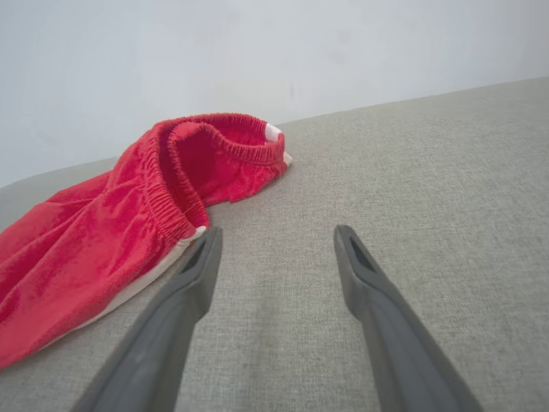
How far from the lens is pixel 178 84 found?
53.4 centimetres

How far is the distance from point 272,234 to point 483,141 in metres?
0.18

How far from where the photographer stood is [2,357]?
16.4 centimetres

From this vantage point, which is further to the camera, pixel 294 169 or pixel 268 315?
pixel 294 169

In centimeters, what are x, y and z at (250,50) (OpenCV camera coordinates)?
(-3.8, -25.5, 48.3)

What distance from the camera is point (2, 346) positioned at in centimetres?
16.9

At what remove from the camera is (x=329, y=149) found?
268 millimetres

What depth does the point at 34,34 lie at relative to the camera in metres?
0.52

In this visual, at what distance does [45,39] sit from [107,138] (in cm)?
19.0

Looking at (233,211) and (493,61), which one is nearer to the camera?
(233,211)

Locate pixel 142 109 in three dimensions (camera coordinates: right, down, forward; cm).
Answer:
(-25.3, -18.7, 57.1)

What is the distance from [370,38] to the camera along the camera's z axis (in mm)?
443

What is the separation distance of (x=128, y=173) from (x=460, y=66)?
0.50 metres

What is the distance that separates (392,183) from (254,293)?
0.12 m

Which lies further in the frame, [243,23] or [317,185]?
[243,23]

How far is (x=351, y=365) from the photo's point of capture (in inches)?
4.69

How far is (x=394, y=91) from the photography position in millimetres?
476
